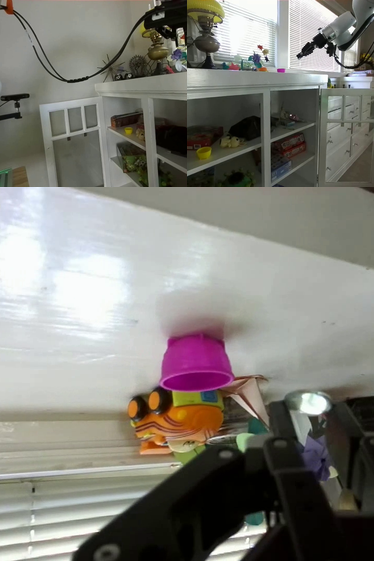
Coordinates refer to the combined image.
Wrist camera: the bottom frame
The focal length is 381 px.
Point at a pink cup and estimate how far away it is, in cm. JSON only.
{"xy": [196, 359], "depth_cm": 28.0}
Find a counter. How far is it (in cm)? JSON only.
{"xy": [35, 359], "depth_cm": 31.0}
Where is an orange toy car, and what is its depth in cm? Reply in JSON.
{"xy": [188, 421], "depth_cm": 41.9}
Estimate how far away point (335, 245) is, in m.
0.215
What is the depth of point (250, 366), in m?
0.391
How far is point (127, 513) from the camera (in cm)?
9.5
